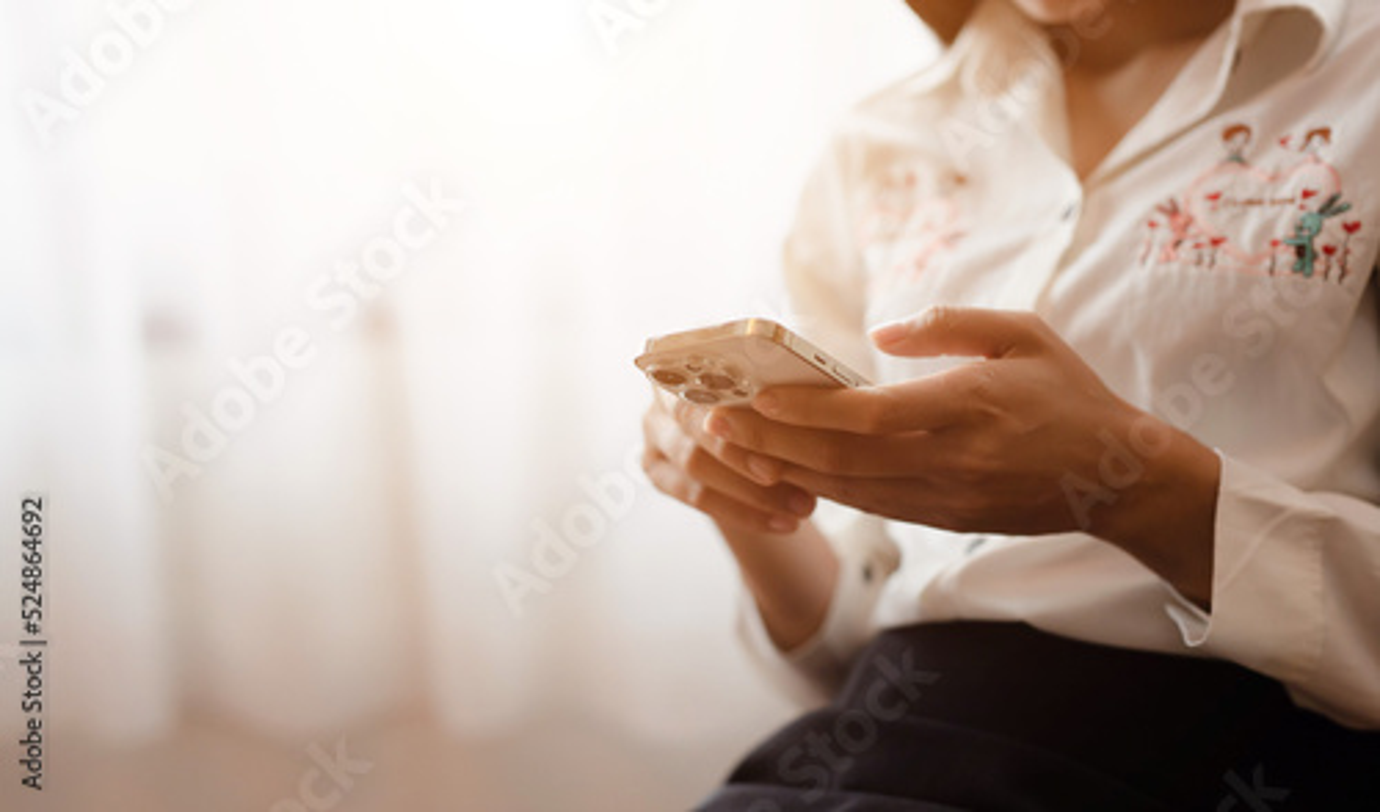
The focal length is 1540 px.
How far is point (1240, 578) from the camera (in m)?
0.62
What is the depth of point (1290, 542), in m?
0.62
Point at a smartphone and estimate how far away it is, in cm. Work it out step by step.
Position in the image: (738, 363)
Edge pixels: (636, 360), (865, 379)
Size in the image = √((865 - 636)² + (379 - 360)²) = 230 px
Physical size ≈ 8.3 cm
Distance = focal length × physical size / size in the image = 1540 × 8.3 / 230 = 55.6 cm
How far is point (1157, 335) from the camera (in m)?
0.68
